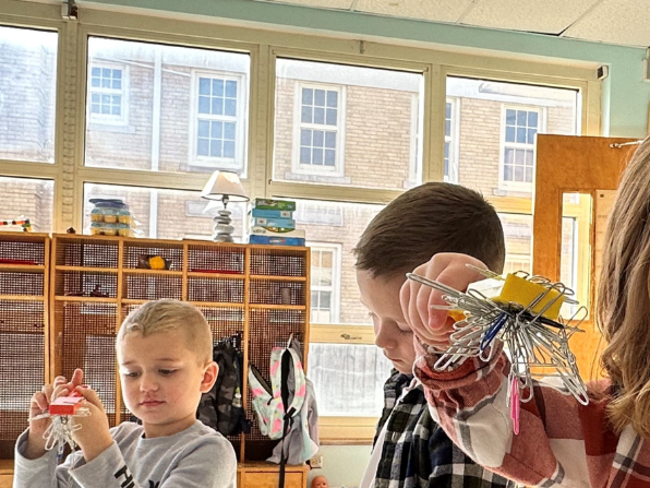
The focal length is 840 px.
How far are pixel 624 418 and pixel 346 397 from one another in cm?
473

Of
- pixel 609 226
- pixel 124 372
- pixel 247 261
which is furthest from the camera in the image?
pixel 247 261

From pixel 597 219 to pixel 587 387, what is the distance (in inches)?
176

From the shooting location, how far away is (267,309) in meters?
5.17

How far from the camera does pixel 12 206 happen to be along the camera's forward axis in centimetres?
544

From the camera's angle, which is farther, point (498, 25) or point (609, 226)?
point (498, 25)

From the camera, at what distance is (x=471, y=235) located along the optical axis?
4.06 ft

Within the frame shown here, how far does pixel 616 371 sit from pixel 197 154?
4878 millimetres

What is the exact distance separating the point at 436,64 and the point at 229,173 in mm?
1569

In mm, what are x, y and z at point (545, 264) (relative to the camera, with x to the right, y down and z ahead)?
(1394, 129, 5180)

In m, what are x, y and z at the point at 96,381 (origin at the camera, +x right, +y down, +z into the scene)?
(-1.33, 0.83, 5.15)

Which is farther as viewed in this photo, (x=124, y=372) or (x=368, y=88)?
(x=368, y=88)

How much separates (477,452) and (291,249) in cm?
422

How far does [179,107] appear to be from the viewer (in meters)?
5.64

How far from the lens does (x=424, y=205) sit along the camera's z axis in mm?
1246

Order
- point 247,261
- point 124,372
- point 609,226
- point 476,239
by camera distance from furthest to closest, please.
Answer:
1. point 247,261
2. point 124,372
3. point 476,239
4. point 609,226

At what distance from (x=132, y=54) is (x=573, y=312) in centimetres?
520

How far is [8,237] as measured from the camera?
5110 mm

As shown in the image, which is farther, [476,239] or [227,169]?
[227,169]

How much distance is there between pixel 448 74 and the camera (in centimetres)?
581

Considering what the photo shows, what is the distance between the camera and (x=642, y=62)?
5756mm

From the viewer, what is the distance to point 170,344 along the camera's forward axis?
1.86 m

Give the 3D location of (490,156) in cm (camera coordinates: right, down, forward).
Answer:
(115, -60, 580)
